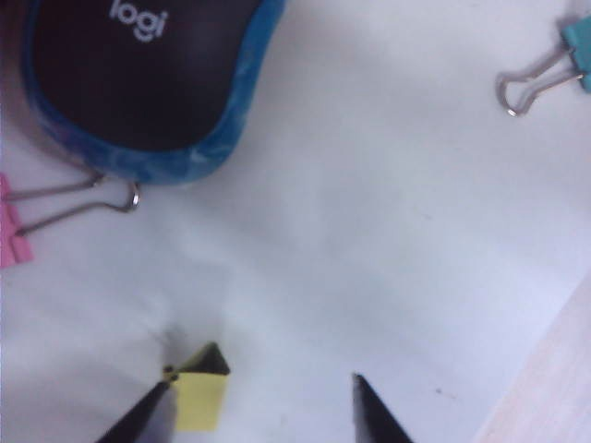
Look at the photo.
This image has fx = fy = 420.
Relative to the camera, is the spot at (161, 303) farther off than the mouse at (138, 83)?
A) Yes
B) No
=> A) Yes
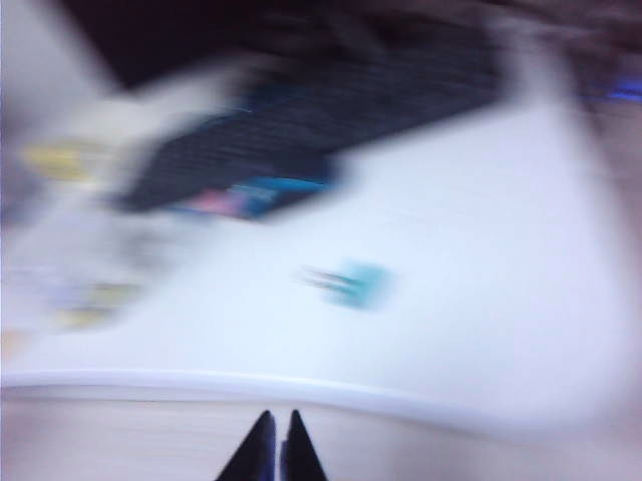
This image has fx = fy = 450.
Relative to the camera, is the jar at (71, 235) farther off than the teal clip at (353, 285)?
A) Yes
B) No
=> A) Yes
